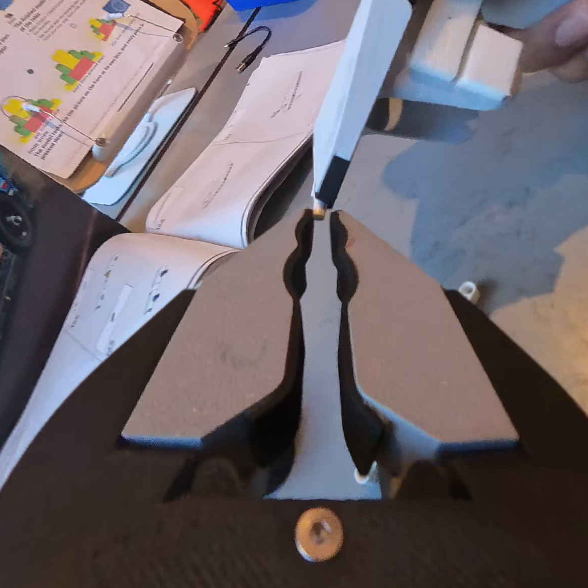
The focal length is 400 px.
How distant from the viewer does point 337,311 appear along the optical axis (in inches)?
9.60

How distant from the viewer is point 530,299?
0.578 feet

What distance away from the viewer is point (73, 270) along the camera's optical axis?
17.08 inches

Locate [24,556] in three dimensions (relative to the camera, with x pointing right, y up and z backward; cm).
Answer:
(-3.3, -3.2, -5.8)

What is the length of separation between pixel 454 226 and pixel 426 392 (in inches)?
6.68

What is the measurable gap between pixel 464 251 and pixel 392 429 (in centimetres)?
16.5

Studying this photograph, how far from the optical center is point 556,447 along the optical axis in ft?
0.21

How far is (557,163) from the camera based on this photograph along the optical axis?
0.638ft

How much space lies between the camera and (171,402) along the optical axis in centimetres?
7.4

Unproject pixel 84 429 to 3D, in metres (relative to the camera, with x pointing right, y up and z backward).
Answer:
(-0.033, -0.021, -0.071)

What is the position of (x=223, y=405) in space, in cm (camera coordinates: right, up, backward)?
(-1.1, -1.8, -7.3)

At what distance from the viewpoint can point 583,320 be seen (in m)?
0.16

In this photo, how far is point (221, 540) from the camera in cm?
5.4

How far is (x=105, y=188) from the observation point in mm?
629
